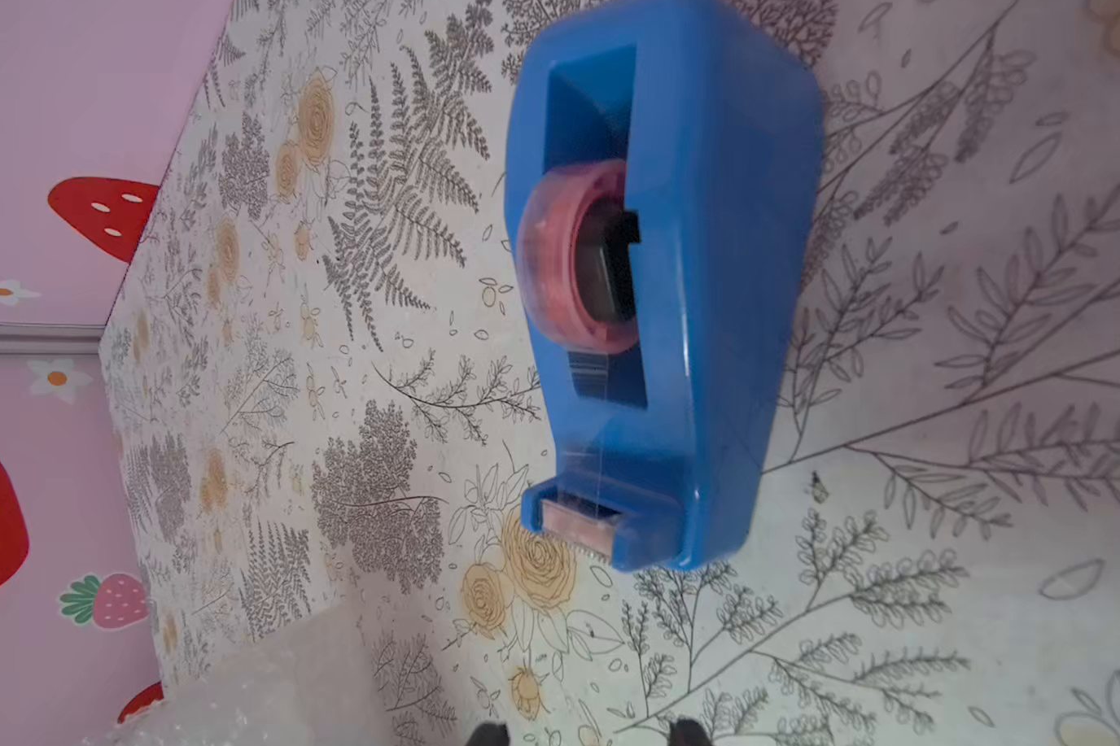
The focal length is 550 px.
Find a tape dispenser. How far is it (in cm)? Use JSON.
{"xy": [666, 113], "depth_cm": 9.9}
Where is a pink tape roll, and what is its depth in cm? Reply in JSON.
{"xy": [573, 187], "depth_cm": 10.8}
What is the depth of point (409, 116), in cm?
22.9
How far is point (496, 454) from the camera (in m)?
0.216
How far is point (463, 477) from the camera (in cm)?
23.2
